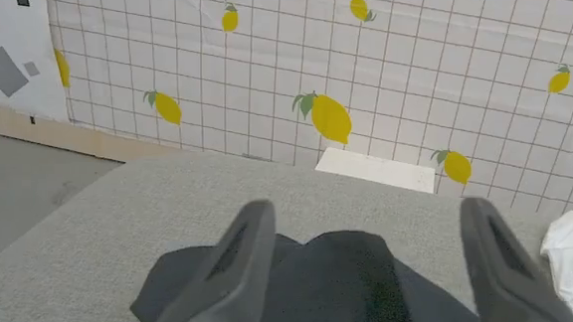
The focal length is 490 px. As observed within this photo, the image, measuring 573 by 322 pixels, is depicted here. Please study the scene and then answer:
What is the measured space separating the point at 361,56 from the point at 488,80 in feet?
0.761

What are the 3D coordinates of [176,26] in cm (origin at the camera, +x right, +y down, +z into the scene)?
(-20.8, -25.8, 97.6)

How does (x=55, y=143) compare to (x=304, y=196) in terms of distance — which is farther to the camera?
(x=55, y=143)

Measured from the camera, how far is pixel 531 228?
0.393m

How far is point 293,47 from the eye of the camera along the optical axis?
92.5 centimetres

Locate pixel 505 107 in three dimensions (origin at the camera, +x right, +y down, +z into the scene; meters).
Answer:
(0.395, -0.098, 0.850)

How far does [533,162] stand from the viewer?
87.6 cm

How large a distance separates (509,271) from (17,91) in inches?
49.34

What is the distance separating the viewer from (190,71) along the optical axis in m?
1.012

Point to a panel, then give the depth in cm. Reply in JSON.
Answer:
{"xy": [410, 39], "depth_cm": 85.3}

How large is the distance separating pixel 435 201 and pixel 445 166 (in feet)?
1.790

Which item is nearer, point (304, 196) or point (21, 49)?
point (304, 196)

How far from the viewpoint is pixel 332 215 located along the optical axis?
1.272 feet

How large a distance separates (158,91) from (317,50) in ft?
1.165

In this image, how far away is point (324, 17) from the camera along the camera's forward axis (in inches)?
34.74

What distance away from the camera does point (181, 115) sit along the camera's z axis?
1.064m

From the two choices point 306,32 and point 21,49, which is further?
point 21,49

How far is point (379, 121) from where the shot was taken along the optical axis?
0.936 meters
